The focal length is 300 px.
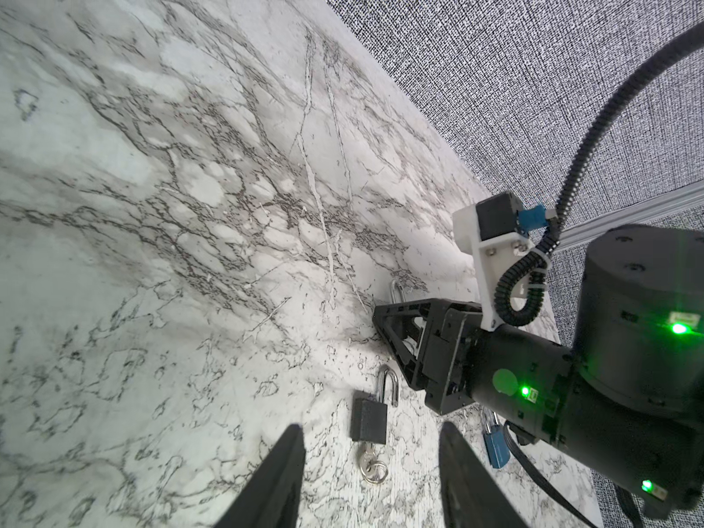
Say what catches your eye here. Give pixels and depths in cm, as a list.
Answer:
- key [372, 464]: 22.3 cm

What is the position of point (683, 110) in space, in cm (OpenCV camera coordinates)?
(61.1, -26.6, 51.1)

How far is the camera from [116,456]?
0.457 feet

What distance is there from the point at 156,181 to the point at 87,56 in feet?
0.247

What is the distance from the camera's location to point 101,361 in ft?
0.480

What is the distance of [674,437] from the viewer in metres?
0.121

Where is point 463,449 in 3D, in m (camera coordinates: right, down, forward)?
(0.031, 0.047, 0.078)

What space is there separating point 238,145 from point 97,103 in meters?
0.080

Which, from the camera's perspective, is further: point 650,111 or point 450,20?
point 650,111

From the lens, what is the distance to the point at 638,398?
0.395 feet

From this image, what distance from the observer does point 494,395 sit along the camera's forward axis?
0.185 meters

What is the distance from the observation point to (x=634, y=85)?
0.417 ft

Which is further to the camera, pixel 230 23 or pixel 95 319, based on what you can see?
pixel 230 23

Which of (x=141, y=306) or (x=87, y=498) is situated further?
(x=141, y=306)

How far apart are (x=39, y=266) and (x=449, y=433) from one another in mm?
186

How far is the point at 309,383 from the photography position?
8.39 inches

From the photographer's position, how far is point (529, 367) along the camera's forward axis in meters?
0.173

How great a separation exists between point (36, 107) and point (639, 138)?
2.821 feet
